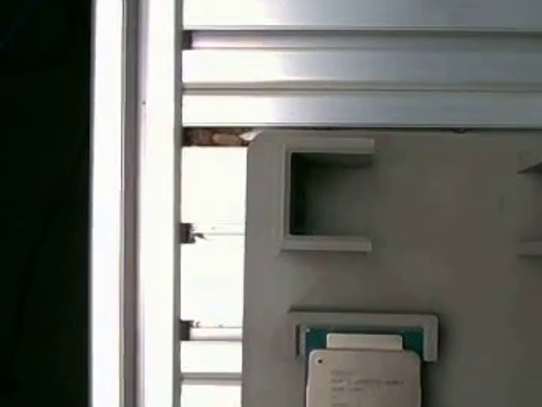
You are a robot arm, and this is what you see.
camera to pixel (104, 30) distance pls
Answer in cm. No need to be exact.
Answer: About 26 centimetres.
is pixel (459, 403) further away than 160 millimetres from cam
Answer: Yep.
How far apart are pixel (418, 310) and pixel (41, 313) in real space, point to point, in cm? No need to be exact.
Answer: About 98 centimetres.
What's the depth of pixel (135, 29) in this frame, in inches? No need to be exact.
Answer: About 11 inches.
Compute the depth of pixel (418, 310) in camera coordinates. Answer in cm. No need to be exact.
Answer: About 24 centimetres.
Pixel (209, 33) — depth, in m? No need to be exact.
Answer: About 0.26 metres.
